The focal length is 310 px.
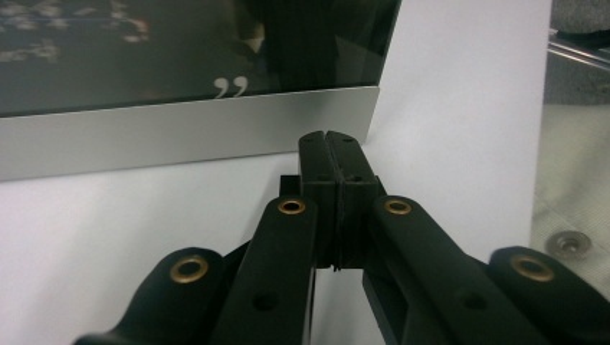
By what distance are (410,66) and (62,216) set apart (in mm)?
145

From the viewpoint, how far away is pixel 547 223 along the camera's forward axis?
162 mm

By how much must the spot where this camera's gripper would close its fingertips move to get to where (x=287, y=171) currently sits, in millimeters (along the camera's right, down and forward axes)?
(-11, 4, -5)

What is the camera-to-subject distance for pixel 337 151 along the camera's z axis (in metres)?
0.09

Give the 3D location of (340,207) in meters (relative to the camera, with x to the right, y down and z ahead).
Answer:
(0.009, 0.009, 0.082)

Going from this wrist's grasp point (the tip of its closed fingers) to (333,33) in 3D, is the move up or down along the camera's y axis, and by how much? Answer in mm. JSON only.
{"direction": "up", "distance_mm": 27}

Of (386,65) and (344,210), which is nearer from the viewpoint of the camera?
(344,210)

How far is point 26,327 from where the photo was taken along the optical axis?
0.310 ft

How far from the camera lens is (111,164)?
0.358 ft

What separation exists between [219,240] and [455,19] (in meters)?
0.14

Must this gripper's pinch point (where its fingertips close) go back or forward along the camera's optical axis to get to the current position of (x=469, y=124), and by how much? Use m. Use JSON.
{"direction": "forward", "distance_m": 0.019}

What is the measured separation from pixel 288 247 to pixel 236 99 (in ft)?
0.14

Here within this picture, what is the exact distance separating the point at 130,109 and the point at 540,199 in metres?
0.20

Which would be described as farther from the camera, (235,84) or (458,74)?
(458,74)

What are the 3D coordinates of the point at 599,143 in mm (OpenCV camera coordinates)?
(167, -17, 176)

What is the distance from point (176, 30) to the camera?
6.4cm

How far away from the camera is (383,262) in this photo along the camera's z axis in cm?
7.6

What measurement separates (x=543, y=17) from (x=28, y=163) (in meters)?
0.22

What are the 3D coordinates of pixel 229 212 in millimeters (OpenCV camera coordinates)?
(-26, 14, 109)

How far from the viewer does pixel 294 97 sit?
0.08 metres

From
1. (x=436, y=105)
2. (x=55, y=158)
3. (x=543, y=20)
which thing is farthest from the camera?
(x=543, y=20)

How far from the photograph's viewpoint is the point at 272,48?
7.1cm

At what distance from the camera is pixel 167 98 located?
7.8 centimetres

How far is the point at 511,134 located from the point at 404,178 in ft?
0.17

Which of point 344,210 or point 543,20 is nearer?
point 344,210

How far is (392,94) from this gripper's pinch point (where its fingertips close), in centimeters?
4.7

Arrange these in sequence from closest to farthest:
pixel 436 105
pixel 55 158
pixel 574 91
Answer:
pixel 55 158 < pixel 436 105 < pixel 574 91
